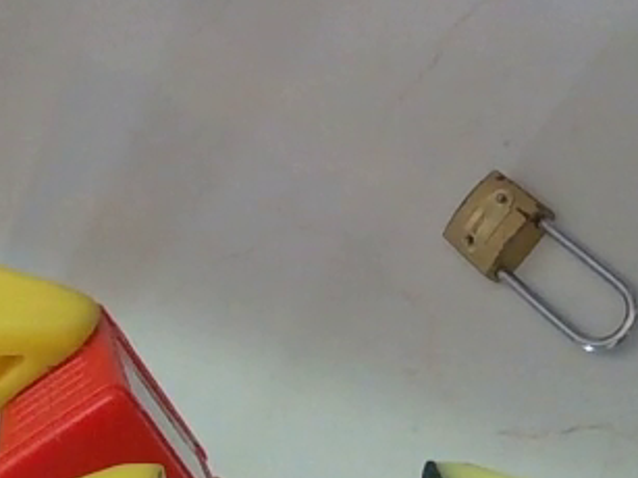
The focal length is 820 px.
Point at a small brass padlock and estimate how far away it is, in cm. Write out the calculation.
Pixel: (501, 223)
Endpoints: (464, 199), (628, 330)
Size in pixels = √((628 − 464)² + (330 − 199)²) = 210 px
Actual size ≈ 6.8 cm
Distance from the camera = focal length × actual size / size in pixels = 820 × 6.8 / 210 = 26.6 cm
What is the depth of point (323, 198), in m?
0.350
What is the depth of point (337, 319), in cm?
32.1
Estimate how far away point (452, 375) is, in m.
0.276
